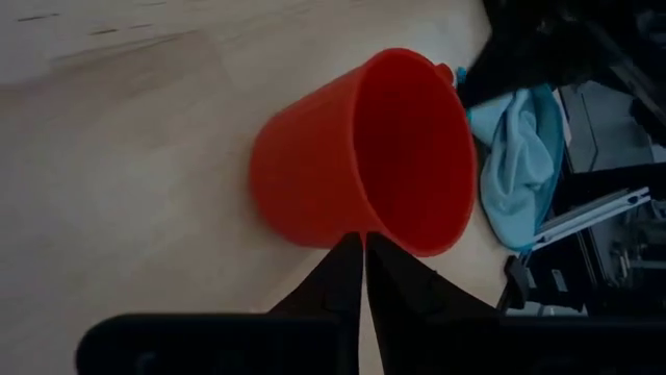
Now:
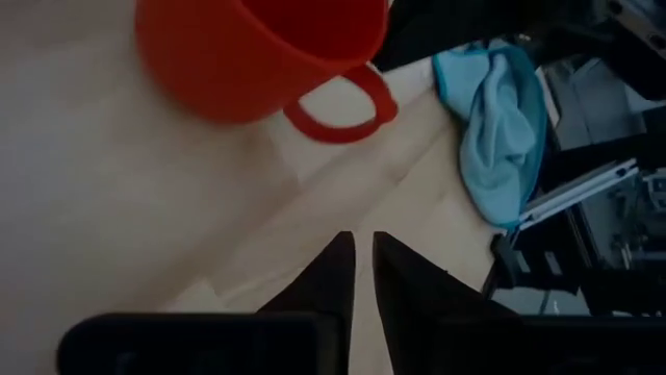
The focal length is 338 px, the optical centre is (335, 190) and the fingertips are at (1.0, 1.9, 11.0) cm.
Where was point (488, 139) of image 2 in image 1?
[509, 166]
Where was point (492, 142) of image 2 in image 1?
[513, 169]
